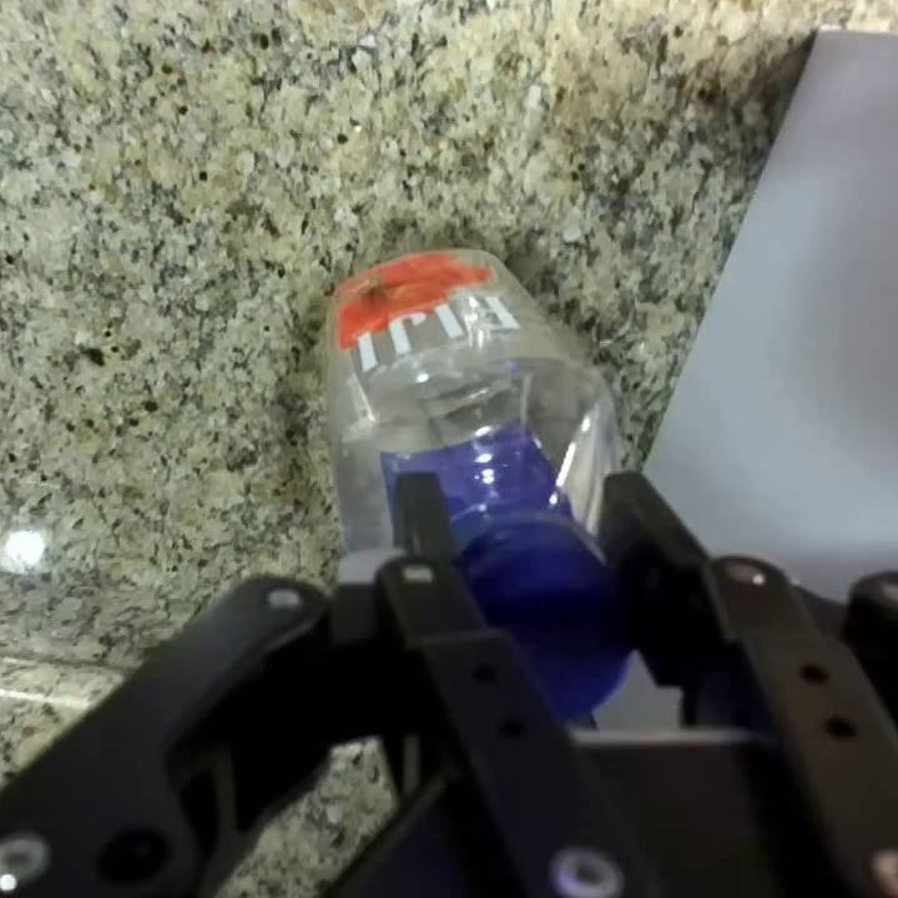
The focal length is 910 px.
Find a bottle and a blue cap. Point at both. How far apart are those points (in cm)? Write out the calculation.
Bottle: at (468, 394), depth: about 20.2 cm
Blue cap: at (535, 571), depth: about 14.7 cm
Offset in the image plane: about 3.2 cm
Depth offset = 20.2 - 14.7 = 5.5 cm
Straight-line distance = sqrt(offset in the image plane^2 + depth offset^2) = sqrt(3.2^2 + 5.5^2) = 6.4 cm
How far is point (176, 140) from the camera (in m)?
0.467
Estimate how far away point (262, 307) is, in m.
0.505
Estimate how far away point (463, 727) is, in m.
0.089
